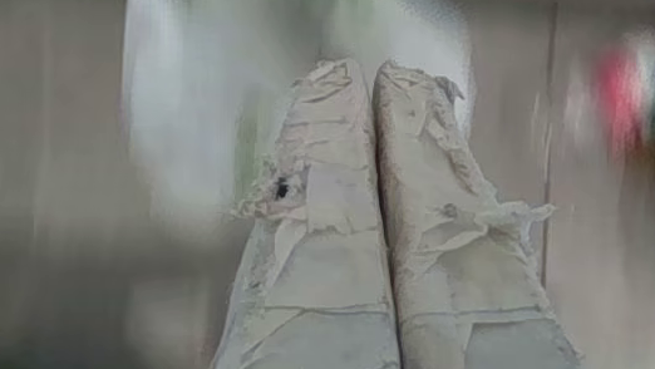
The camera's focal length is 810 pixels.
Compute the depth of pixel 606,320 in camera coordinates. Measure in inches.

Roughly 27.4 in from the viewpoint.

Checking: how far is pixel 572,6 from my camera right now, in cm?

73.8 cm or so.

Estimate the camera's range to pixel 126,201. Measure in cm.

Its depth is about 70.9 cm.

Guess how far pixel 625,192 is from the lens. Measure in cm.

Somewhere near 71.1 cm.

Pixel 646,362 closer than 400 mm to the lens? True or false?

False.

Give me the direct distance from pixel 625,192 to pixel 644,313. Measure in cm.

roughly 10.3 cm

